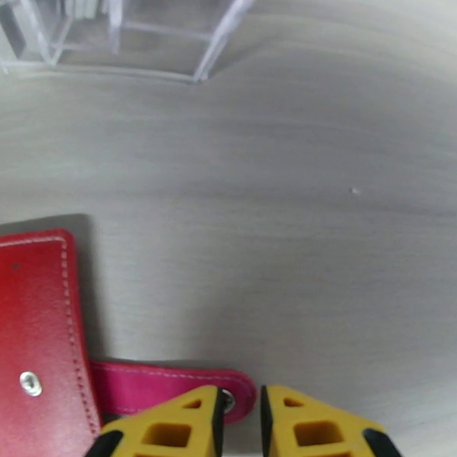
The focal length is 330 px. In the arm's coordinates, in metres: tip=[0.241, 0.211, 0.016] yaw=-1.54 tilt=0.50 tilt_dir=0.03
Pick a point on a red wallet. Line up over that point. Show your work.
Red wallet: pixel (36, 396)
Spot straight below the gripper: (254, 390)
Offset right in the picture ≈ -0.082 m
Offset up in the picture ≈ -0.009 m
Picture right, in the arm's axes = (cos(yaw), sin(yaw)) = (cos(-1.54), sin(-1.54)) = (0.031, -1.000)
Picture up, in the arm's axes = (-sin(yaw), cos(yaw)) = (1.000, 0.031)
Move = offset right * picture right + offset up * picture up = -0.082 * (0.031, -1.000) + (-0.009) * (1.000, 0.031) = (-0.012, 0.082) m
Goal = tip + move = (0.241, 0.211) + (-0.012, 0.082) = (0.229, 0.293) m
Distance to move = sqrt((-0.012)^2 + 0.082^2) = 0.083 m
Lined up already (within 0.02 m)? 0.083 >= 0.02, so no
